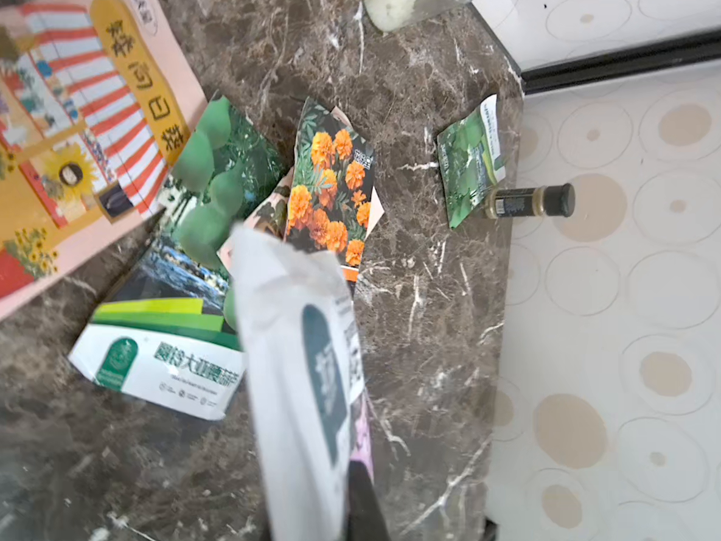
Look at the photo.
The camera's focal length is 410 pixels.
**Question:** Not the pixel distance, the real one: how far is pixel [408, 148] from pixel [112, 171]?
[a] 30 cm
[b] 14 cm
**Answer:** a

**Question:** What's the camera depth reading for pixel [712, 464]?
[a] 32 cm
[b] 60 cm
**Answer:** b

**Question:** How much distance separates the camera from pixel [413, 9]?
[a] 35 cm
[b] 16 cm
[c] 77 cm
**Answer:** a

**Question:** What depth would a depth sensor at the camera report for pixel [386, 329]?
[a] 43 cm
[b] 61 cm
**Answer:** a

